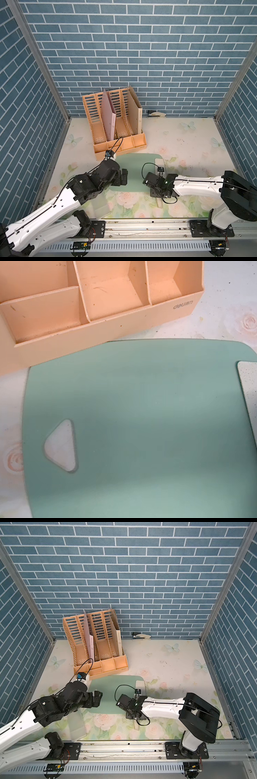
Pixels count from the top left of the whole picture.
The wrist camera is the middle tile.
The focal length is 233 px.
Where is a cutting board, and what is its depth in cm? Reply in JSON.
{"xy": [142, 448], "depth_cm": 28.2}
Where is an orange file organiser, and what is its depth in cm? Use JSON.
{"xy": [35, 303], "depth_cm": 23.4}
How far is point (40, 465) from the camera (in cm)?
25.2
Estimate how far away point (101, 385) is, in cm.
29.0
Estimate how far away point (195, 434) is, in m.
0.303
